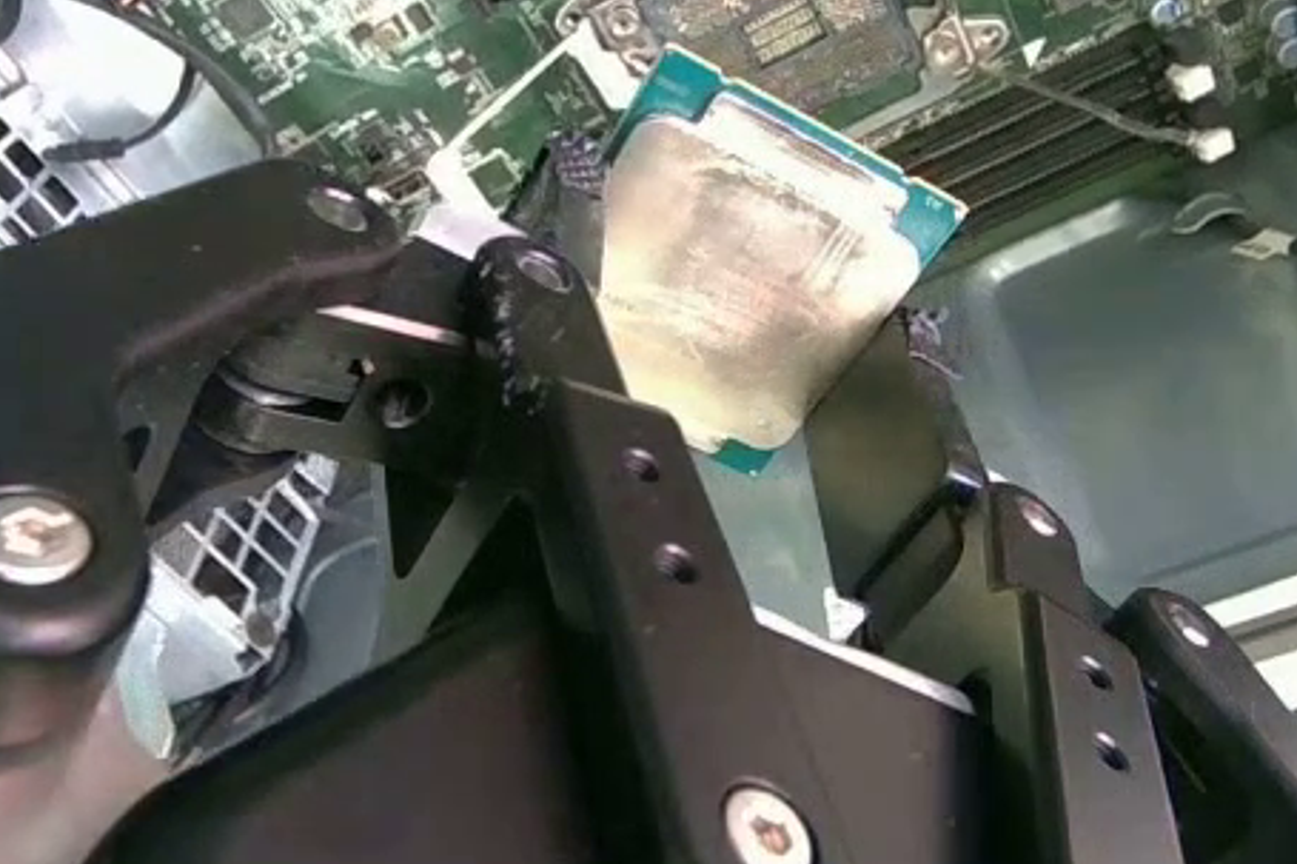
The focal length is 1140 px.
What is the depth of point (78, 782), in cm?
6.2
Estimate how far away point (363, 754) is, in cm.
6.2
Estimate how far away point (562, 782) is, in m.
0.067
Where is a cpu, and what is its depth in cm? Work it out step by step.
Position in the image: (756, 263)
Edges: (599, 194), (862, 343)
Size in the image = √((862 - 599)² + (343 - 194)²) = 302 px
Actual size ≈ 3.9 cm
Depth = focal length · actual size / size in the image = 1140 · 3.9 / 302 = 14.7 cm
